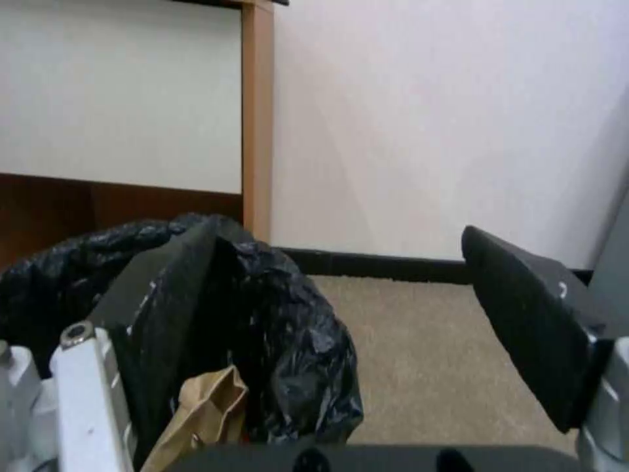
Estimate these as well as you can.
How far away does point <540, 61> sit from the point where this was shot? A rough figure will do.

66 cm

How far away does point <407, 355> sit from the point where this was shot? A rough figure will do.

62 cm

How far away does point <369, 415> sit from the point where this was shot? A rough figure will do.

51 cm

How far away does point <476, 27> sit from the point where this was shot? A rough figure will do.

63 cm

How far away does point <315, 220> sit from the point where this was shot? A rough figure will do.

74 cm

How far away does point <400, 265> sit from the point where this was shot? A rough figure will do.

79 cm

